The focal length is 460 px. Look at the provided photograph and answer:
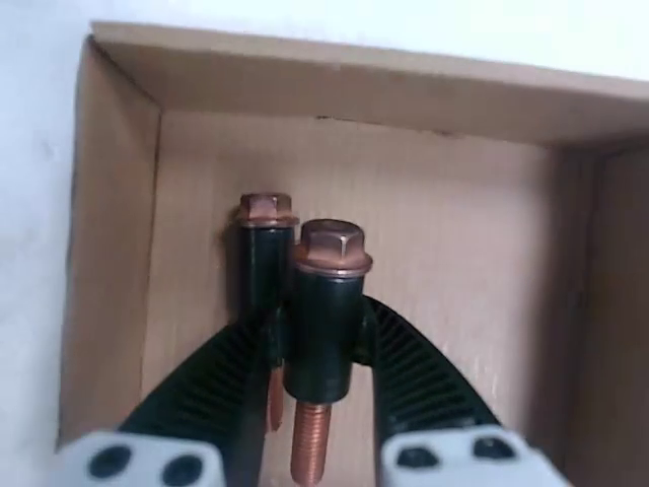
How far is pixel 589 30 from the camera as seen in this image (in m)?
0.156

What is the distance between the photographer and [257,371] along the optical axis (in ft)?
0.338

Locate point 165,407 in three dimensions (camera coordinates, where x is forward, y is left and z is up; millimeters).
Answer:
(89, 30, -33)

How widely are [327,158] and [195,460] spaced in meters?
0.101

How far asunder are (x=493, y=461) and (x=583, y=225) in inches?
4.35

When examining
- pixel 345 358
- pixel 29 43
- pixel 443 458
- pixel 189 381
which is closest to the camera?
pixel 443 458

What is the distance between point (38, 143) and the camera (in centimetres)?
14.6

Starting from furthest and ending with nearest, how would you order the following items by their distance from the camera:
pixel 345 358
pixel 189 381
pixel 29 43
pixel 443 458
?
pixel 29 43
pixel 345 358
pixel 189 381
pixel 443 458

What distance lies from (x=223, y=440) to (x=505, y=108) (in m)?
0.108

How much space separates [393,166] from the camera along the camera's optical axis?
0.152 m

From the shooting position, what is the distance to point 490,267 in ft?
0.511

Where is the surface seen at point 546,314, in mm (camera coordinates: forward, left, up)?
(157, -77, -26)

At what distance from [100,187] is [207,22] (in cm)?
6.7

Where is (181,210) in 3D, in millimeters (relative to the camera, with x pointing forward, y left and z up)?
(150, 45, 8)

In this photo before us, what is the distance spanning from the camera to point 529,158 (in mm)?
156

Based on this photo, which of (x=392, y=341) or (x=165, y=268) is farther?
(x=165, y=268)

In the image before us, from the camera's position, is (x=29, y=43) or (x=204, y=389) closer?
(x=204, y=389)

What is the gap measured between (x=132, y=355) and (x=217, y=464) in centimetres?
8.5

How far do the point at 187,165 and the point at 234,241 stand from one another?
0.095ft

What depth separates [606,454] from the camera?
0.463ft

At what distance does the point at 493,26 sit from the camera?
0.506 feet

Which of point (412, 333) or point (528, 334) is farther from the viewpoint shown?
point (528, 334)

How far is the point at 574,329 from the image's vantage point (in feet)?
0.518
